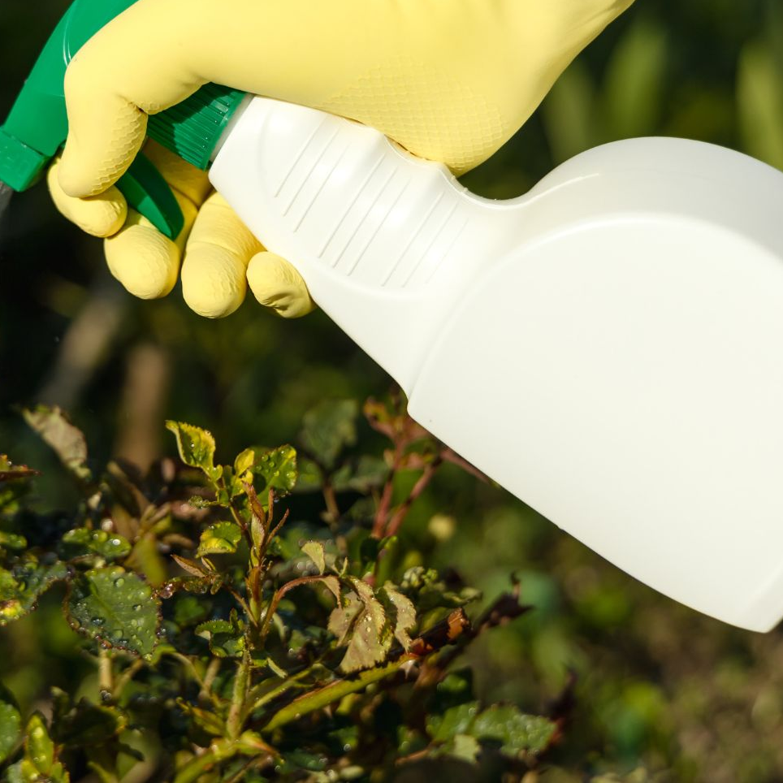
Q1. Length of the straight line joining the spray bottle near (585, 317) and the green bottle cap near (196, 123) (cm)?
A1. Around 12.8 centimetres, point to point.

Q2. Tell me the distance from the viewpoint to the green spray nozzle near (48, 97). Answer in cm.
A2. 44.2 centimetres or so.

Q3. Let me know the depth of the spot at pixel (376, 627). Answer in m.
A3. Roughly 0.382 metres.

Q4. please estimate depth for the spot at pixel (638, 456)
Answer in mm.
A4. About 395 millimetres from the camera.

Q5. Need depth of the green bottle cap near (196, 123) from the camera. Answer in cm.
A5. 43.4 centimetres, roughly.

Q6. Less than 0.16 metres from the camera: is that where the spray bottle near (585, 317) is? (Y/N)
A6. N

